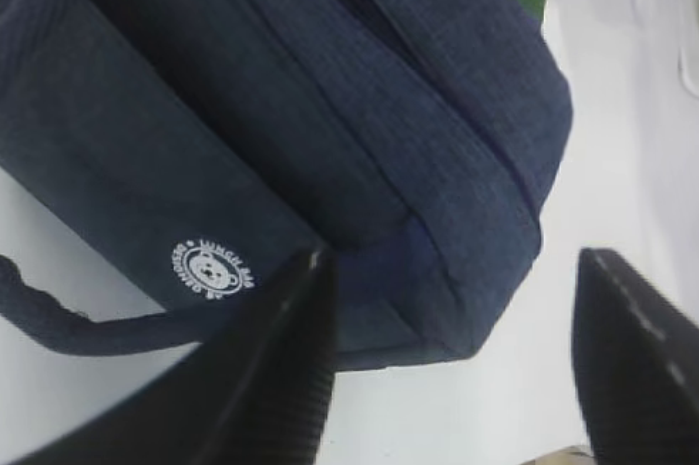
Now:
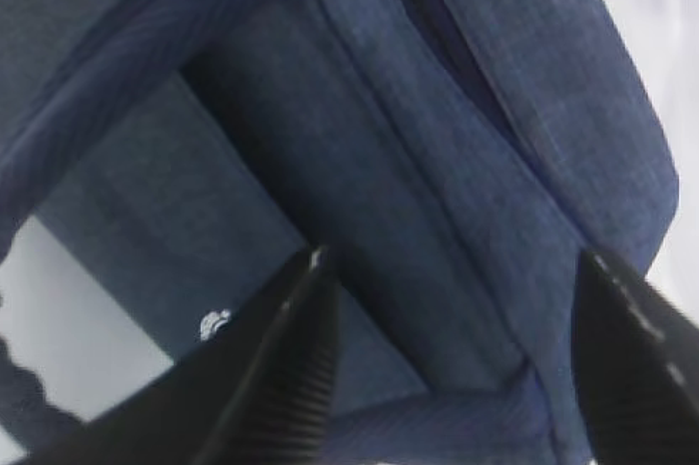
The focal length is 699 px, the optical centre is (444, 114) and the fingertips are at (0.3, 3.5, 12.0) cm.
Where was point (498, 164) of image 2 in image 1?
[383, 67]
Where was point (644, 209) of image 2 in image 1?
[537, 110]
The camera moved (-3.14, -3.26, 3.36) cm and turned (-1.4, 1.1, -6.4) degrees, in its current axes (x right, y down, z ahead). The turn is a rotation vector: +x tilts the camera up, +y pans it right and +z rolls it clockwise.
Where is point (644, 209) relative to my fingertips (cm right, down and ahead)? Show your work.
In image 1: (537, 110)
Lens distortion: small
With the camera's turn undone = (537, 110) rotated by (1.4, -1.1, 6.4) degrees = (524, 103)
Parallax in x = 524 - 644 = -120 px
Pixels from centre = 524 - 444 = 80 px
Depth = (focal length * move right - pixels from centre * move ahead) / parallax = (699 * (-3.14) - 80 * 3.36) / (-120) = (-2194.86 - 268.8) / (-120) = -2463.66 / (-120) = 20.5 cm
Right of the camera = (x - centre x) * depth / focal length = (644 - 444) * 20.5 / 699 = 5.9 cm
Down from the camera = (y - centre y) * depth / focal length = (209 - 114) * 20.5 / 699 = 2.8 cm
Offset = (right, down, depth) - fingertips = (5.9, 2.8, 20.5) - (0.3, 3.5, 12.0) = (5.6, -0.7, 8.5) cm
Between the fingers? no
